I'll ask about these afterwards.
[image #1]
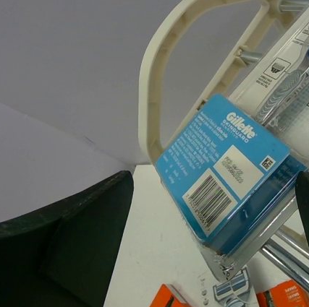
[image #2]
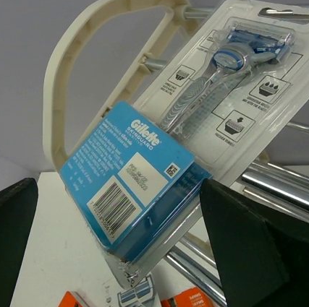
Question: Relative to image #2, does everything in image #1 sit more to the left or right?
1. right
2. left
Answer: 1.

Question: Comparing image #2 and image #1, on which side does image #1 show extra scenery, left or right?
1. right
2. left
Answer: 2.

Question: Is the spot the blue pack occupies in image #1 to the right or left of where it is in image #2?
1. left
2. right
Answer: 2.

